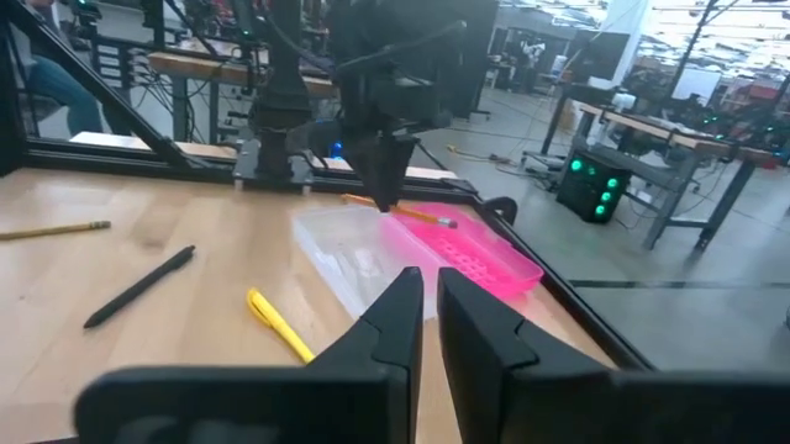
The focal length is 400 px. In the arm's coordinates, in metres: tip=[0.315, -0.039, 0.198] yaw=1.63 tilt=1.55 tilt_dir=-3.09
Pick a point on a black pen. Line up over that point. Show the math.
Black pen: pixel (179, 259)
Where the gripper would land: below the image
Gap right in the image ~ -0.214 m
Gap up in the image ~ 0.289 m
Image right, in the arm's axes = (cos(yaw), sin(yaw)) = (cos(1.63), sin(1.63)) = (-0.059, 0.998)
Image up, in the arm's axes = (-sin(yaw), cos(yaw)) = (-0.998, -0.059)
Move = gap right * image right + gap up * image up = -0.214 * (-0.059, 0.998) + 0.289 * (-0.998, -0.059) = (-0.276, -0.231) m
New position = tip + move = (0.315, -0.039) + (-0.276, -0.231) = (0.039, -0.270) m
Length of the move = sqrt((-0.276)**2 + (-0.231)**2) = 0.360 m
Lined up to begin with (within 0.02 m)? 0.360 >= 0.02, so no
